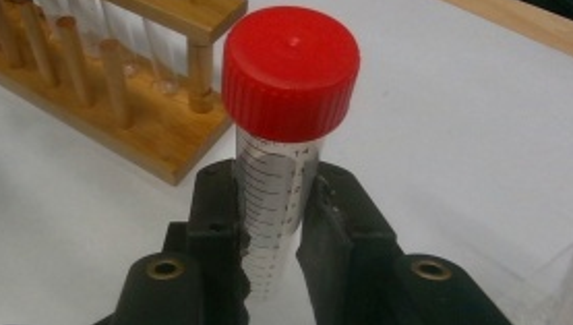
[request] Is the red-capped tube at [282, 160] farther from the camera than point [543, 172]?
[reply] no
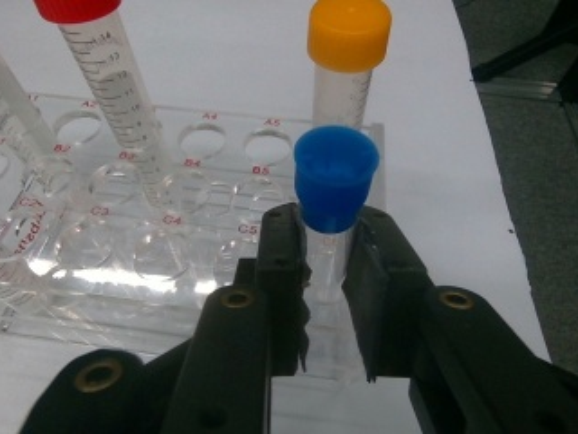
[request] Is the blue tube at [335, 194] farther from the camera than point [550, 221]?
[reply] no
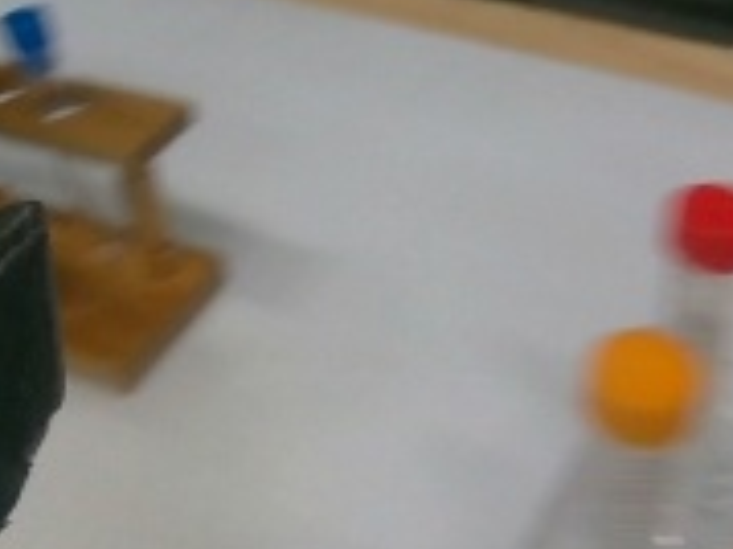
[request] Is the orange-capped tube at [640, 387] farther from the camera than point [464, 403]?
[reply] no
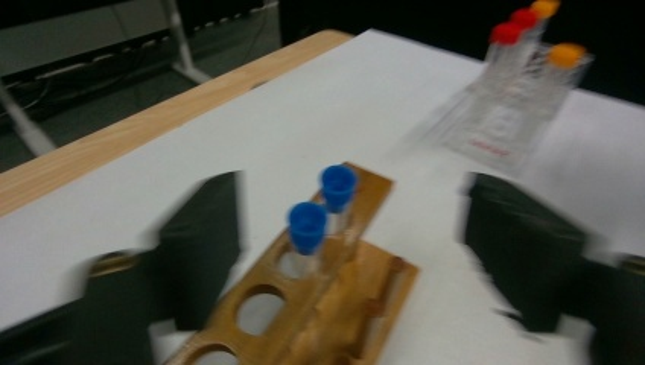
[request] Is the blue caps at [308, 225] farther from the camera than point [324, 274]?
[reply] no
